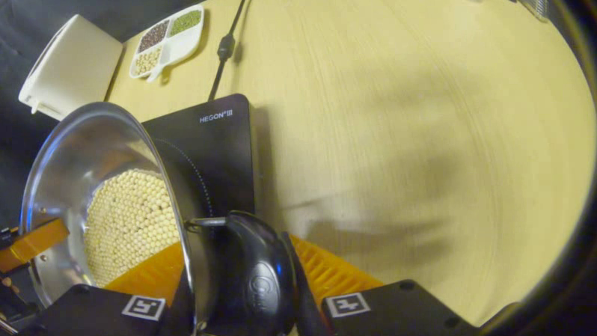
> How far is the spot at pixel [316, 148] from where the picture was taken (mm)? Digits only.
195
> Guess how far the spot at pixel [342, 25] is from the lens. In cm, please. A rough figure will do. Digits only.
22
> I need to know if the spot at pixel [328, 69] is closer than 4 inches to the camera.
nope
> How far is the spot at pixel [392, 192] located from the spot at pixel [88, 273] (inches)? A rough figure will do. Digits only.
13
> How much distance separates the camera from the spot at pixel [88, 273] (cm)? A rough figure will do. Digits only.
18
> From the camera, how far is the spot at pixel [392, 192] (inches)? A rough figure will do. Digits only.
7
